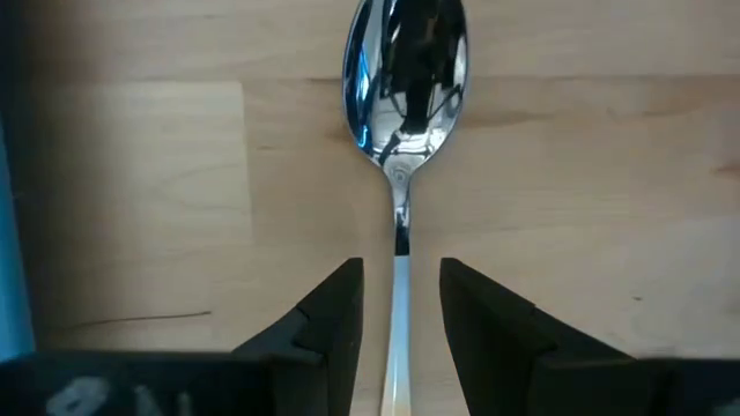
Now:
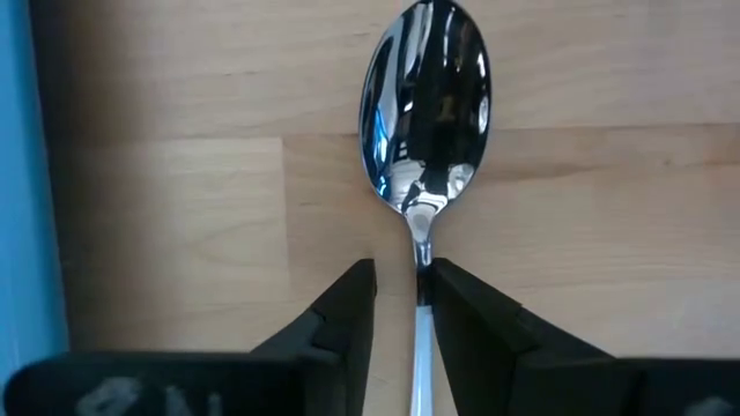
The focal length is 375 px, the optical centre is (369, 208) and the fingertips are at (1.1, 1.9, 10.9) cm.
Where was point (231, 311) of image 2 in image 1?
[192, 256]
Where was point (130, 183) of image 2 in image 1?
[85, 124]
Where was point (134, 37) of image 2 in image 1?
out of view
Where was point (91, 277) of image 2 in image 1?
[49, 219]
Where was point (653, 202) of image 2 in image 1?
[596, 150]
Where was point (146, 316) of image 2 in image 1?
[103, 260]
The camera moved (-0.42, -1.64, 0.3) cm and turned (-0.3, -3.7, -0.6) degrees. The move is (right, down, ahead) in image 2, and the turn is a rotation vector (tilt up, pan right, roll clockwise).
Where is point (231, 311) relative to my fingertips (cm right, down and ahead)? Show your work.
Match in image 1: (192, 256)
Lens distortion: small
Without the rotation = (192, 256) rotated by (0.3, 3.7, 0.6) degrees = (220, 251)
Shift in y = 251 - 311 = -60 px
Pixels from centre = 251 - 208 = 43 px
Depth = (focal length * move down - pixels from centre * move ahead) / shift = (375 * (-1.64) - 43 * 0.3) / (-60) = (-615 - 12.9) / (-60) = -627.9 / (-60) = 10.5 cm
Right of the camera = (x - centre x) * depth / focal length = (231 - 369) * 10.5 / 375 = -3.9 cm
Down from the camera = (y - centre y) * depth / focal length = (311 - 208) * 10.5 / 375 = 2.9 cm
Offset = (right, down, depth) - fingertips = (-3.9, 2.9, 10.5) - (1.1, 1.9, 10.9) = (-5.0, 1.0, -0.4) cm
Would the fingertips close on that exact spot? maybe
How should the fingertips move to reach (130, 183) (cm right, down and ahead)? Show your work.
Match in image 1: (85, 124)
Lens distortion: small
Without the rotation = (85, 124) rotated by (0.3, 3.7, 0.6) degrees = (122, 123)
Shift in y = 123 - 183 = -60 px
Pixels from centre = 123 - 208 = -85 px
Depth = (focal length * move down - pixels from centre * move ahead) / shift = (375 * (-1.64) - (-85) * 0.3) / (-60) = (-615 - (-25.5)) / (-60) = -589.5 / (-60) = 9.8 cm
Right of the camera = (x - centre x) * depth / focal length = (130 - 369) * 9.8 / 375 = -6.2 cm
Down from the camera = (y - centre y) * depth / focal length = (183 - 208) * 9.8 / 375 = -0.7 cm
Offset = (right, down, depth) - fingertips = (-6.2, -0.7, 9.8) - (1.1, 1.9, 10.9) = (-7.3, -2.6, -1.1) cm
Would the fingertips close on that exact spot? no
